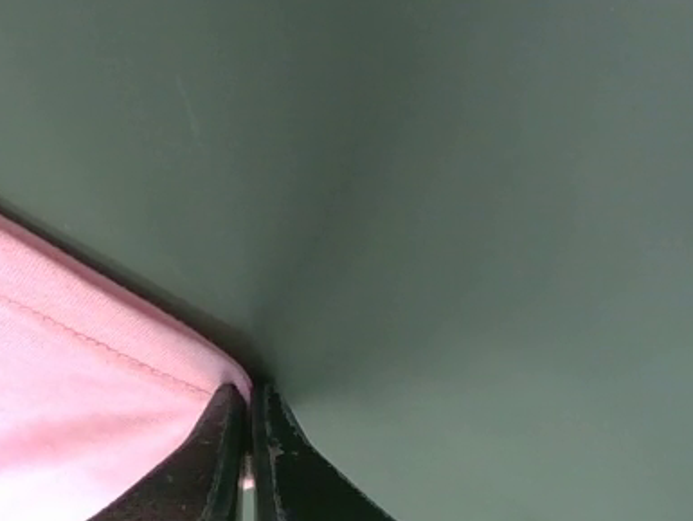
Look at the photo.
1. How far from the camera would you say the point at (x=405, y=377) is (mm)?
It's about 138 millimeters away.
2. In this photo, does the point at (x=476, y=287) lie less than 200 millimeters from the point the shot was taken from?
Yes
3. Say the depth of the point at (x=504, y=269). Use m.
It's 0.118 meters away.
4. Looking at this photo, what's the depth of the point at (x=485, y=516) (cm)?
16.6 centimeters.
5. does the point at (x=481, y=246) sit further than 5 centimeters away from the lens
Yes
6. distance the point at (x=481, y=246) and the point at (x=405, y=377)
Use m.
My estimate is 0.035 meters.
